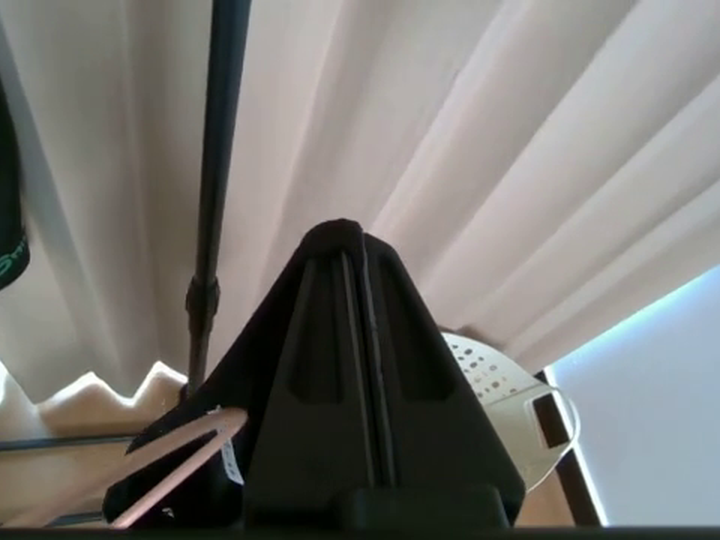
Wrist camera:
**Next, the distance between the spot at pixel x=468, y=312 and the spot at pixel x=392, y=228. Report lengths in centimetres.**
38.0

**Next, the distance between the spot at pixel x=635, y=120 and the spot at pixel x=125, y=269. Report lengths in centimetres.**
73.6

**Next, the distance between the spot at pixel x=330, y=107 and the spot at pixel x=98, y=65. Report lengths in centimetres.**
24.7

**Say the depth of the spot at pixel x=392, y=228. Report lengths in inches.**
29.8

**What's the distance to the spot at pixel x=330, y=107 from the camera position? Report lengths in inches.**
21.9

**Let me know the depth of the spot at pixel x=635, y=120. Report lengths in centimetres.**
62.0

